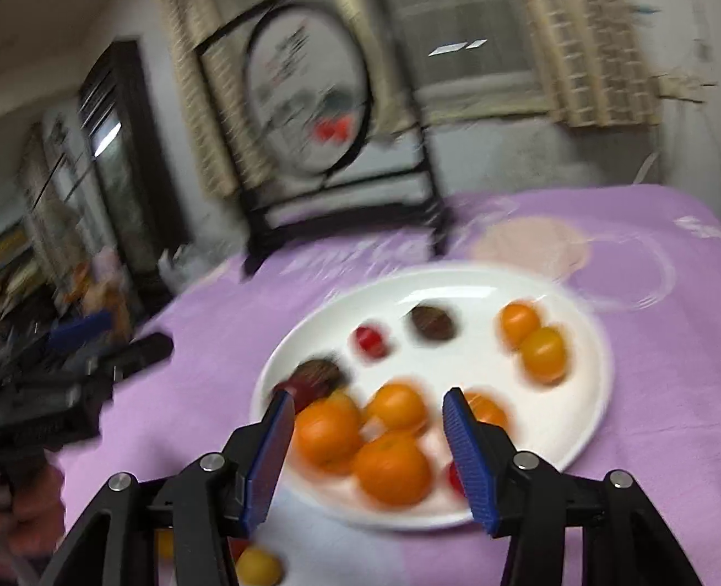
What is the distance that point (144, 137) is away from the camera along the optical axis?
125.1 cm

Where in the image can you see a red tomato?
(454, 477)

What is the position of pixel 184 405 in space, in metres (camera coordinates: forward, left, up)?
(0.306, 0.185, -0.115)

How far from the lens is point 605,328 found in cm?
22.4

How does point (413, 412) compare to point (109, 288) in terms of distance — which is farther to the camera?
point (109, 288)

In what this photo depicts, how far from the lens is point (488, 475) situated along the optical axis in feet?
0.23

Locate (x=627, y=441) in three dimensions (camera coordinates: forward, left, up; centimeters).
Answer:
(14.3, -16.1, -8.8)

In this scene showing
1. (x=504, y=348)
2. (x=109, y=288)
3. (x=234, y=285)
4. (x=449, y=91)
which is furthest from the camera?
(x=109, y=288)

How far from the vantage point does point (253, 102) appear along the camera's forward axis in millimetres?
524

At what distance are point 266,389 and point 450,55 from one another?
1.10 meters

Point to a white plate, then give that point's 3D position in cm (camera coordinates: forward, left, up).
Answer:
(475, 303), at (30.2, -10.7, -0.9)

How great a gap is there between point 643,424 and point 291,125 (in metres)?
0.58

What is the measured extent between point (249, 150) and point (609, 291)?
1.22m

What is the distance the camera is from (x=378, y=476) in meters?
0.15

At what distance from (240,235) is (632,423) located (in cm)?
157.5

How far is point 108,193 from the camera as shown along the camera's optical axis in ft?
4.73

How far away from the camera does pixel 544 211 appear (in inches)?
16.85

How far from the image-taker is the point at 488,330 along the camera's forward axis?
0.27 meters

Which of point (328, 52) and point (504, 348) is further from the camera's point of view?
point (328, 52)
